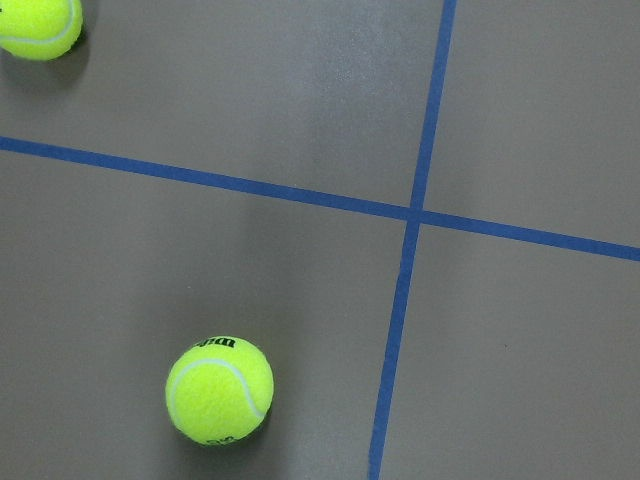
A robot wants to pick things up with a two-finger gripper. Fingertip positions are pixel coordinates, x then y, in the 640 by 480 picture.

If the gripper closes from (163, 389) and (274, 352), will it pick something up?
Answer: Yes

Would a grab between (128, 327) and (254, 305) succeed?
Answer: No

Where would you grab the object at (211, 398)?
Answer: [[176, 341], [272, 429]]

